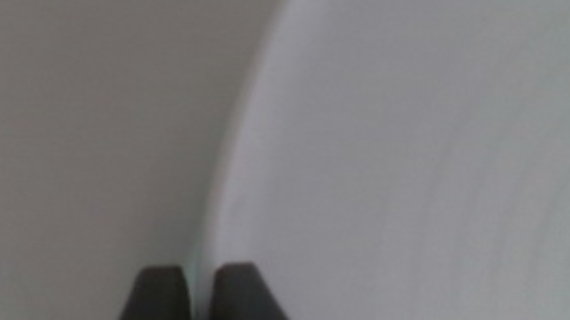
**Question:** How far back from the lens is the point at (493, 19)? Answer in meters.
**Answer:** approx. 0.148 m

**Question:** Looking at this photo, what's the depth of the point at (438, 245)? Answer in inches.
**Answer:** approx. 5.8 in

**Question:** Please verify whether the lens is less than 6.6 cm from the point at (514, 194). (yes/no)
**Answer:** no

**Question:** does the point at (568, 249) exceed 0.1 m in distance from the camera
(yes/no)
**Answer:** yes

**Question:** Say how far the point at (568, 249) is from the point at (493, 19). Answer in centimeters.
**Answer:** approx. 3.8 cm

